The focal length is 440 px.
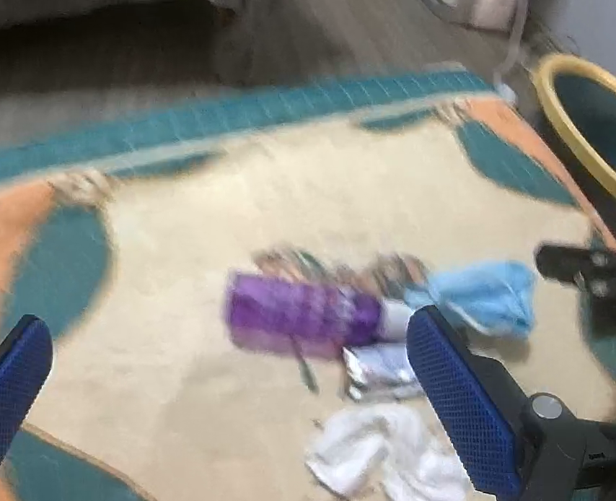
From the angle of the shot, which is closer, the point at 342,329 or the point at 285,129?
the point at 342,329

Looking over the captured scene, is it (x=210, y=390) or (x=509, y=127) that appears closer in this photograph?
(x=210, y=390)

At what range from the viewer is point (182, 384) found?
0.768 feet

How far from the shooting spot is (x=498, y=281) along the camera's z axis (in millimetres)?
270

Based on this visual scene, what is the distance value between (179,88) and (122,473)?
0.666 metres

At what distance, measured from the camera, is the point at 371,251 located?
30.4 cm

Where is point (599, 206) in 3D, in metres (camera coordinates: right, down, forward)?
(0.285, -0.031, 0.362)

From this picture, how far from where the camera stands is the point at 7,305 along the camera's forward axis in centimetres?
23.2

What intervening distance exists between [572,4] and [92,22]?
1168 millimetres

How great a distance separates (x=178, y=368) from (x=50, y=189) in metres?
0.161

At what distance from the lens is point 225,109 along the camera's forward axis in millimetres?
343

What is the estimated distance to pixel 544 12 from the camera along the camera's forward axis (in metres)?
0.948

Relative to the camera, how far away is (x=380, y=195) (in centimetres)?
33.0

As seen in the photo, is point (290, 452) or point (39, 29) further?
point (39, 29)

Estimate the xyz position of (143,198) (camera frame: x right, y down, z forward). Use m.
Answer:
(-0.114, -0.035, 0.293)

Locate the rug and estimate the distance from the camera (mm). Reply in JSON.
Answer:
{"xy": [158, 207], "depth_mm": 293}

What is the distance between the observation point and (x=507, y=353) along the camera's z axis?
0.272 m

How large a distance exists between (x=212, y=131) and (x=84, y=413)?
0.738 feet
